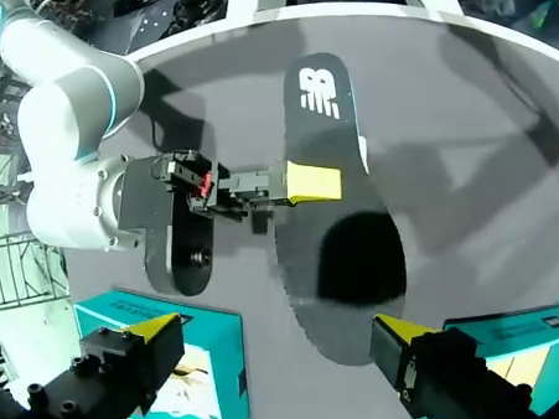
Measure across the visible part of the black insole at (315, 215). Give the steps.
Actual size ≈ 7.7 cm
Edges: (275, 226), (380, 198)
Apparent size = sqrt((380 - 275)^2 + (226 - 198)^2) = 109 px
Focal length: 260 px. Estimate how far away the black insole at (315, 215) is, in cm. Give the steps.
Distance = focal length * actual size / apparent size = 260 * 7.7 / 109 = 18.4 cm
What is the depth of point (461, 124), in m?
0.38
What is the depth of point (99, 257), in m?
0.56
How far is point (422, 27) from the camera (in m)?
0.38
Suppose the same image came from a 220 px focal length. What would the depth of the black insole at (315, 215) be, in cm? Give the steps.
Distance = focal length * actual size / apparent size = 220 * 7.7 / 109 = 15.5 cm
